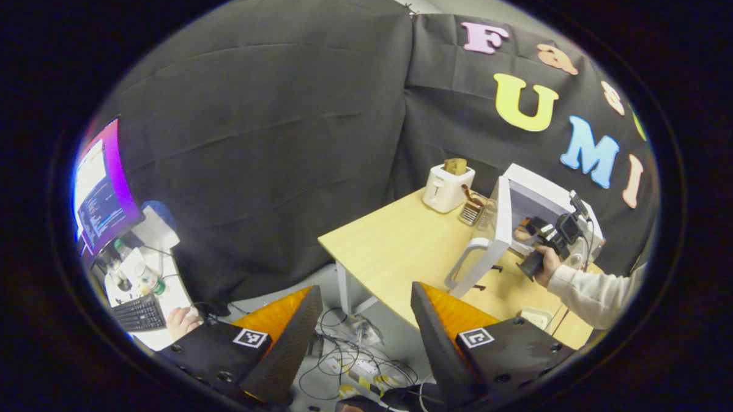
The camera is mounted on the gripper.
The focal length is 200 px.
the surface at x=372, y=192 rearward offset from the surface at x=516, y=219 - 24.7 in
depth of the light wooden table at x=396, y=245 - 23.3 in
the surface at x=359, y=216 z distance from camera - 46.2 in
